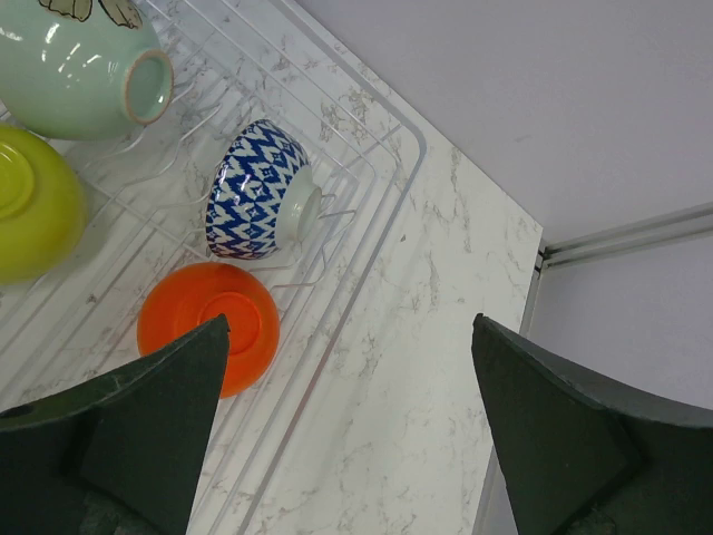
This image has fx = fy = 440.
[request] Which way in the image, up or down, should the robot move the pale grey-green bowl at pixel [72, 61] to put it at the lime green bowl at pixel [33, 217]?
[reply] down
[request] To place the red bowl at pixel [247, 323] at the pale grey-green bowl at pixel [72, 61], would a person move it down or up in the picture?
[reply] up
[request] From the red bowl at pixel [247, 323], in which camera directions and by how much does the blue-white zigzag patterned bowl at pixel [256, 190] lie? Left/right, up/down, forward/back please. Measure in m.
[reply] right 0.011, up 0.095 and back 0.019
